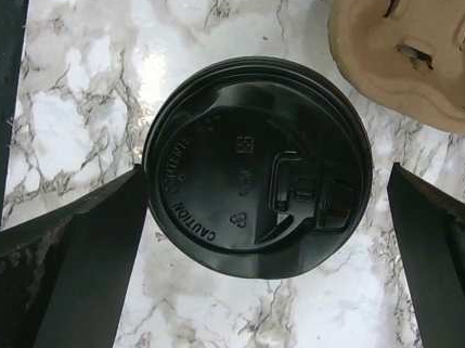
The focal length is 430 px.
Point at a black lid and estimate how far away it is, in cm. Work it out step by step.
Location: (257, 159)
Edge pixels: (257, 58), (257, 276)
Size in the image = 276 - 58 = 218 px
Real size ≈ 8.4 cm
Distance from the camera = focal length × real size / size in the image = 430 × 8.4 / 218 = 16.6 cm
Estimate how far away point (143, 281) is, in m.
0.301
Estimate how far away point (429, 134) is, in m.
0.274
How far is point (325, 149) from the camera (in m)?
0.157
